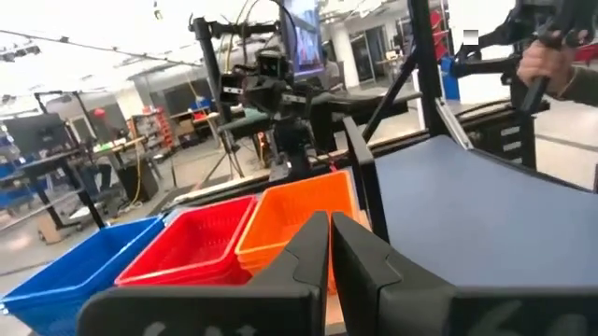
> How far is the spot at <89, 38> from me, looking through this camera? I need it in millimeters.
Roughly 3703 mm from the viewpoint.
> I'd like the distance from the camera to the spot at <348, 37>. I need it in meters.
Depth: 3.656 m.
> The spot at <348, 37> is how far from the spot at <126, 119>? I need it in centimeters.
Around 306.4 cm, point to point.
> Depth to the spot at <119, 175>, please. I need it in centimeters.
Maybe 362.1 cm.
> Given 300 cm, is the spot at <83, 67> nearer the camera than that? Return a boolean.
false
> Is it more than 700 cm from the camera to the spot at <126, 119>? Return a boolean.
false
